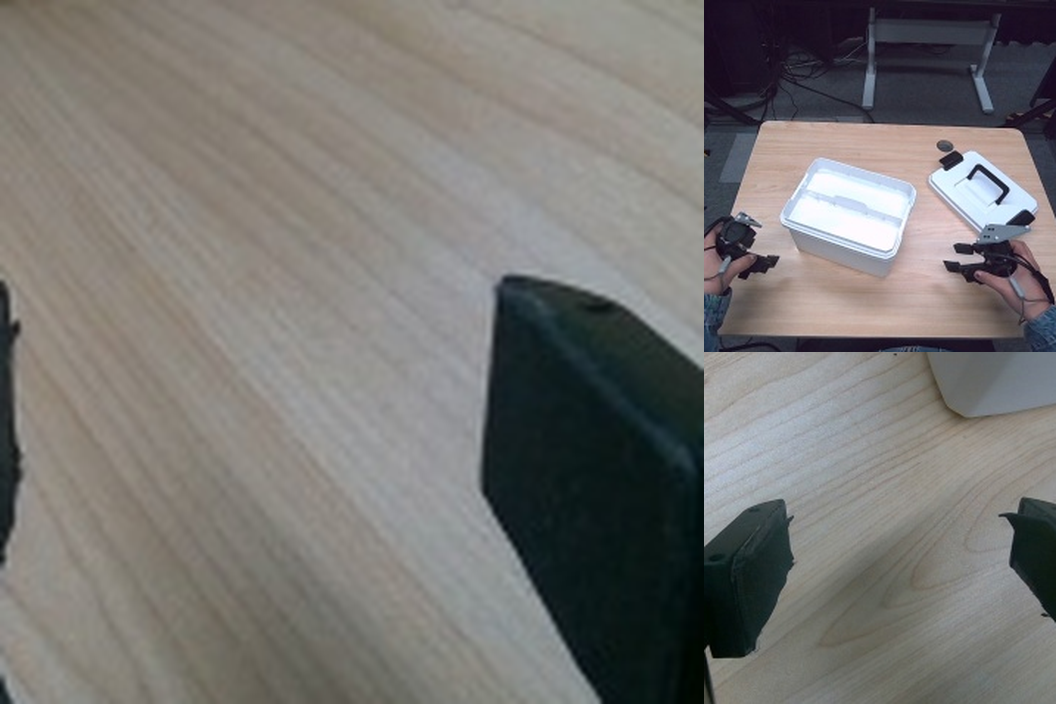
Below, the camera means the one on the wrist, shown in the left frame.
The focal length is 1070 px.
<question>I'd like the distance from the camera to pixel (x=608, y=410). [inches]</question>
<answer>From where the picture was taken, pixel (x=608, y=410) is about 3.2 inches away.</answer>
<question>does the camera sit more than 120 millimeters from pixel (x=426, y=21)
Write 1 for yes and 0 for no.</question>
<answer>1</answer>
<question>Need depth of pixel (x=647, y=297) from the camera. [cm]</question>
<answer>From the lens, pixel (x=647, y=297) is about 16.1 centimeters away.</answer>
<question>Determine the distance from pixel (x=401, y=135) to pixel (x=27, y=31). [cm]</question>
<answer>In the real scene, pixel (x=401, y=135) and pixel (x=27, y=31) are separated by 7.2 centimeters, point to point.</answer>
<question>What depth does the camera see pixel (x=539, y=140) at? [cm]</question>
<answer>From the viewpoint of this photo, pixel (x=539, y=140) is 17.4 centimeters away.</answer>
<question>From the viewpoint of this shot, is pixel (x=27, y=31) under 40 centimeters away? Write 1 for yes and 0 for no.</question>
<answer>1</answer>
